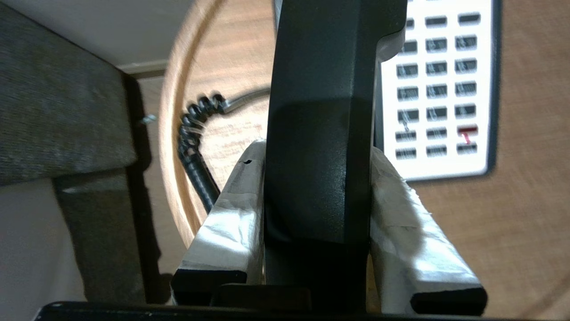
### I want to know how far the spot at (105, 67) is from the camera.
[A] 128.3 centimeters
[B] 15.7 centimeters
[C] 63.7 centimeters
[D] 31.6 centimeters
C

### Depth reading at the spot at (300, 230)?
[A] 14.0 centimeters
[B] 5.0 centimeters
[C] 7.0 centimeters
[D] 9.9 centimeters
D

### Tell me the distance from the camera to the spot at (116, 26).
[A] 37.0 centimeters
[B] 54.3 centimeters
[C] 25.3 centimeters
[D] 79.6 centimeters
B

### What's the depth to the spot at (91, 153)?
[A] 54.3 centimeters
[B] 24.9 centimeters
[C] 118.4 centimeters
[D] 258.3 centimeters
A

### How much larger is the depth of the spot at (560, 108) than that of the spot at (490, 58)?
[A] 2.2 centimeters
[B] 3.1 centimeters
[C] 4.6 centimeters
C

